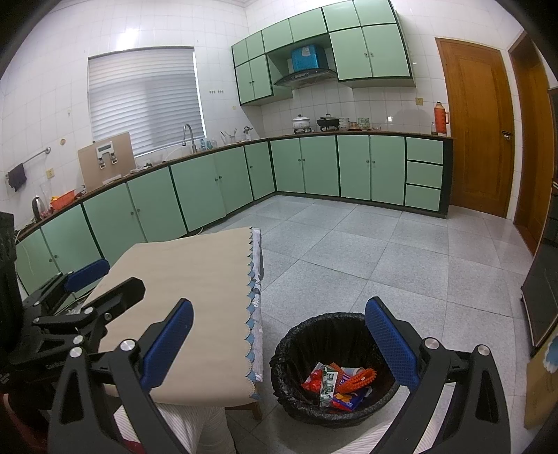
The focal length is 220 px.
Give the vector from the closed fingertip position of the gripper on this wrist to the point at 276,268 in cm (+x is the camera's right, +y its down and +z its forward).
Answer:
(-1.7, 15.5, 124.9)

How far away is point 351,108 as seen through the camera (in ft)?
7.155

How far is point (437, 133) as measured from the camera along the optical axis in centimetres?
142.1

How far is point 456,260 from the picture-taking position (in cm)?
108.7

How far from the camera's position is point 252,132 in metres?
2.949

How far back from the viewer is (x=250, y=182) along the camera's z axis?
8.096 ft

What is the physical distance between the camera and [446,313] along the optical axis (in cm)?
77.8

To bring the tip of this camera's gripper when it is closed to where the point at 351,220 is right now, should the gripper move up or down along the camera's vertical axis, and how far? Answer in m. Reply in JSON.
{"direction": "up", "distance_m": 0.191}

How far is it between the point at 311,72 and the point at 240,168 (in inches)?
54.92

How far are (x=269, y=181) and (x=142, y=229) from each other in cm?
169.1

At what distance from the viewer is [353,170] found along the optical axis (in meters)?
2.051

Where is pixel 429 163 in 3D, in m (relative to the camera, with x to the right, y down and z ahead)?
(1.365, -0.676, 1.505)

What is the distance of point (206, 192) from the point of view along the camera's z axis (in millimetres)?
2032

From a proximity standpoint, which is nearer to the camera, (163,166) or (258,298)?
(258,298)

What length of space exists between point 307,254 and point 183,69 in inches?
104.09

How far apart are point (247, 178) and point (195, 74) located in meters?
1.627

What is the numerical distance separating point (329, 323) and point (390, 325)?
54.8 centimetres

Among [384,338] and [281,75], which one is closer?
[384,338]

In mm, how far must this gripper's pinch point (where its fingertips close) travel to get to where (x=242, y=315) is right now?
281

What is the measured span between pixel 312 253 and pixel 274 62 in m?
2.559

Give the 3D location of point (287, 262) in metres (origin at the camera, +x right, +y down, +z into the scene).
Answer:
(0.057, 0.158, 1.416)

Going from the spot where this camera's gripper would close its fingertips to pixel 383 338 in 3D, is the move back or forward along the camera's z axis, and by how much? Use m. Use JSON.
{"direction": "back", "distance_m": 0.039}

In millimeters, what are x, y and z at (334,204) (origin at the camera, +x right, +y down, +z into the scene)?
(600, -368, 2268)

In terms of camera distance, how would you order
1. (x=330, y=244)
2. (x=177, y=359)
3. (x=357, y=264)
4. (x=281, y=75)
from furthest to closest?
(x=281, y=75), (x=330, y=244), (x=357, y=264), (x=177, y=359)

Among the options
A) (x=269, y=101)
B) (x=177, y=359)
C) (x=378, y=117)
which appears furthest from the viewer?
(x=269, y=101)

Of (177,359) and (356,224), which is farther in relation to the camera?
(356,224)

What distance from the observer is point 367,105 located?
2.047m
